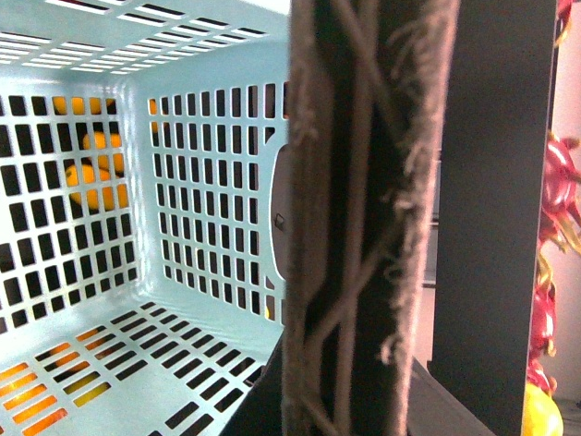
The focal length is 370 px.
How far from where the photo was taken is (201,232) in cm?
32.9

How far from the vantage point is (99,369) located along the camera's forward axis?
284 mm

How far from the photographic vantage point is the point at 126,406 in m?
0.25

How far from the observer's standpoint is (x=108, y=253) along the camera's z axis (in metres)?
0.34

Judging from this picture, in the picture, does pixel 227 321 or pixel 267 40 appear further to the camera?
pixel 227 321

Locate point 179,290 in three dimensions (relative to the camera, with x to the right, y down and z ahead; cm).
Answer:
(-10.8, 7.1, 35.8)

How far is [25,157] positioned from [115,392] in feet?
0.60

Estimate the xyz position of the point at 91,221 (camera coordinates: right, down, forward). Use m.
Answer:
(-0.174, 0.003, 0.320)

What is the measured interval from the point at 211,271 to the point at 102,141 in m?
0.14

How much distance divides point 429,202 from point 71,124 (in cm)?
31.5

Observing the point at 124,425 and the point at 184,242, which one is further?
the point at 184,242

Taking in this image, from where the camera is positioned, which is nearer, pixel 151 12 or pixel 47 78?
pixel 151 12

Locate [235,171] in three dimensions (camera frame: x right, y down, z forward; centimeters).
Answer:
(-4.4, -3.7, 29.4)

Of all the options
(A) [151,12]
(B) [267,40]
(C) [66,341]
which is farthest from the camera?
(C) [66,341]

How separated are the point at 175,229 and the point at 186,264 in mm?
35

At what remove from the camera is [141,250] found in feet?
1.19

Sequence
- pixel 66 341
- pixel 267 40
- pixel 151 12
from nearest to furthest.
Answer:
pixel 151 12, pixel 267 40, pixel 66 341

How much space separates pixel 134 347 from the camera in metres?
0.30

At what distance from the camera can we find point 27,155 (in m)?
0.27

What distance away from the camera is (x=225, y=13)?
171 mm

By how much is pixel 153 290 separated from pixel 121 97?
0.18 meters

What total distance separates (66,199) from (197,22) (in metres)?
0.20

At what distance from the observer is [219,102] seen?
0.917 ft
